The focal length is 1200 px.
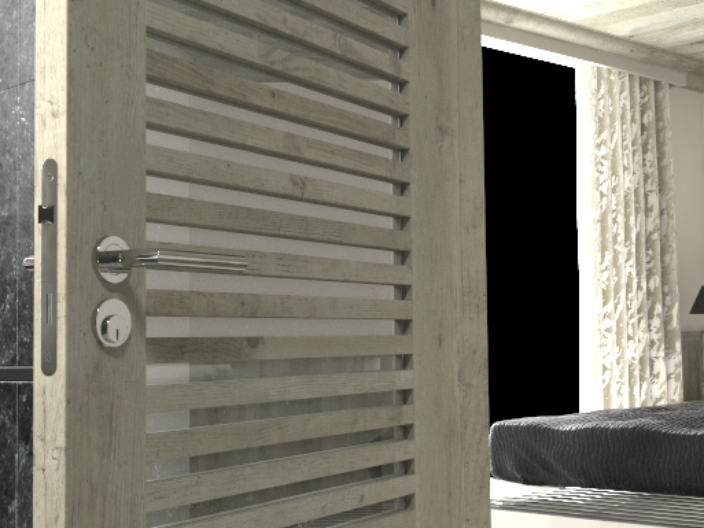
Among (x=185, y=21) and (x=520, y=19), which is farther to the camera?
(x=520, y=19)

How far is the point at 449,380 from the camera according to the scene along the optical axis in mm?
2426

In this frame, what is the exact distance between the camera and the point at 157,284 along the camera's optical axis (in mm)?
1751

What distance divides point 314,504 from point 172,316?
443 mm

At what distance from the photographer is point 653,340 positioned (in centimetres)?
686

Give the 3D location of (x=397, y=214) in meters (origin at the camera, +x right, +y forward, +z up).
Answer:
(0.09, 2.29, 0.09)

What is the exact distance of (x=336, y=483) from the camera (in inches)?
82.9

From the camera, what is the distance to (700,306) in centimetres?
691

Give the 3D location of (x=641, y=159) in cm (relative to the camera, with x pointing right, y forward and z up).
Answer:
(168, 686, 61)

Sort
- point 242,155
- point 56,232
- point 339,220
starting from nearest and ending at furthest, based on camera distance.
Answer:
point 56,232 → point 242,155 → point 339,220

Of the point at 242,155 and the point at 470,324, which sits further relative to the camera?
the point at 470,324

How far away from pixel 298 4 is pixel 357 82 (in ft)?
0.60

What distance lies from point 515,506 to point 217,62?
2.45 meters

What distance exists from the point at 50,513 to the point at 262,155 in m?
0.66

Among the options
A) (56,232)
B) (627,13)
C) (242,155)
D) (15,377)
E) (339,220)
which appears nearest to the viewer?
(56,232)

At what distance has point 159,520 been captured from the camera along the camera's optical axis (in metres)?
1.74

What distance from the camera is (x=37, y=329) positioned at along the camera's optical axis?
160 cm

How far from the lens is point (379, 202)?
223 centimetres

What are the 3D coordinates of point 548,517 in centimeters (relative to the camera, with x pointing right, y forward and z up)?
(61, 372, -80)

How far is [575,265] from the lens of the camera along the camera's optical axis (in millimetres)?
6804

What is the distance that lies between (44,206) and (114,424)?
0.29m

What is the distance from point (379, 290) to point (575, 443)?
2.43 m

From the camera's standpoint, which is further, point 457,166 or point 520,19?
point 520,19
